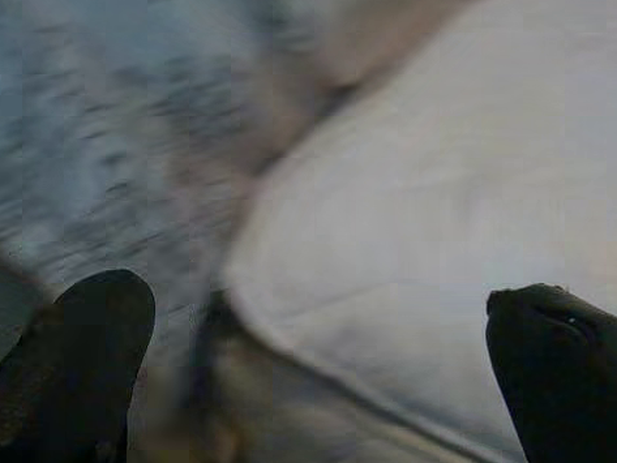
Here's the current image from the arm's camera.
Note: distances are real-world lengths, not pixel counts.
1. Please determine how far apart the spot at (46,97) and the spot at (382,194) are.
10.4 inches
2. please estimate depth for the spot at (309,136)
21.8 inches
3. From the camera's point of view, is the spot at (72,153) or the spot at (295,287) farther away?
The spot at (295,287)
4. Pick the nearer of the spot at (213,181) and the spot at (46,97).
The spot at (46,97)
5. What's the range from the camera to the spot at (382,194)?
17.8 inches
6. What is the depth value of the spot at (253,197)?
19.2 inches
